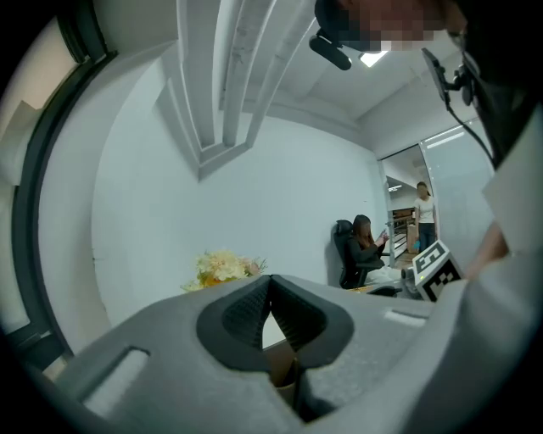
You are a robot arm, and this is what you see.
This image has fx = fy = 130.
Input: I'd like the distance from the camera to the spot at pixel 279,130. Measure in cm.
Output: Approximately 143 centimeters
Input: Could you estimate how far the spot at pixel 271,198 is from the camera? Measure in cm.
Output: Approximately 129 centimeters
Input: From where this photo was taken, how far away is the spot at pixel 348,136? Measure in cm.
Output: Approximately 193 centimeters
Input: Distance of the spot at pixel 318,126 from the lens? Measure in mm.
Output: Approximately 1698 millimeters
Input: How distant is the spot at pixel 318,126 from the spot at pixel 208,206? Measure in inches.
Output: Approximately 76 inches
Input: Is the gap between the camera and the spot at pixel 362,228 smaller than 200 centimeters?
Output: Yes
